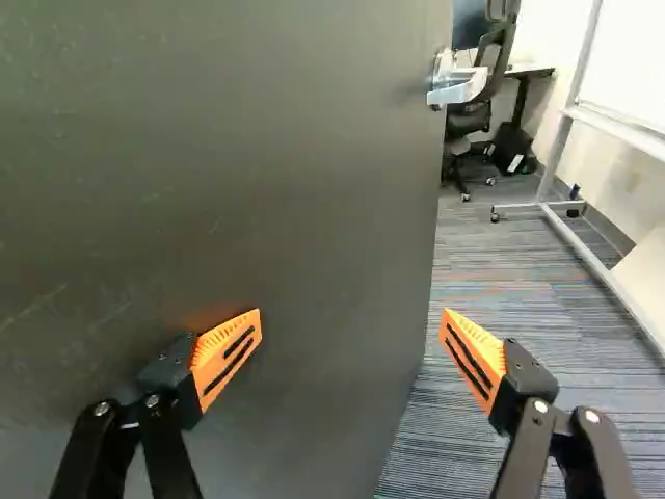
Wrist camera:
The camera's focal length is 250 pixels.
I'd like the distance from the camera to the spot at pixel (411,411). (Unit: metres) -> 0.919 m
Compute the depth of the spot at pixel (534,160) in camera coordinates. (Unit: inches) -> 83.1 in
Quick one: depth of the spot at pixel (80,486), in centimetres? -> 7.3 cm
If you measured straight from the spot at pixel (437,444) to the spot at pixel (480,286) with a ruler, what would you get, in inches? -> 31.4 in
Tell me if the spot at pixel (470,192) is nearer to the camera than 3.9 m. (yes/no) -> yes
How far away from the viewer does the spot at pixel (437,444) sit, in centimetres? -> 83.0 cm
